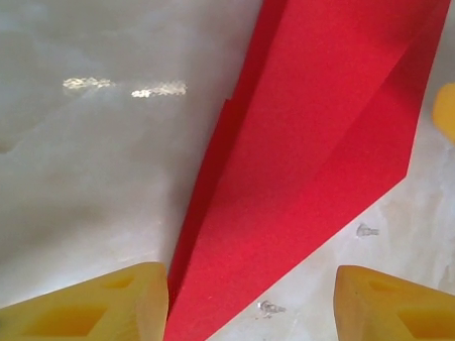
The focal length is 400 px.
Horizontal and vertical move so the jaws point at the red paper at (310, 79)?
1: 19 millimetres to the right and 32 millimetres down 2: 19 millimetres to the right and 32 millimetres up
Answer:
2: 19 millimetres to the right and 32 millimetres up
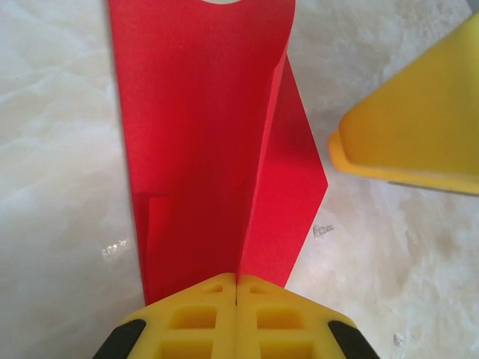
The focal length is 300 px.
Horizontal and vertical move so the jaws point at the red paper sheet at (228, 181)?
Answer:
4 millimetres to the left and 20 millimetres up.
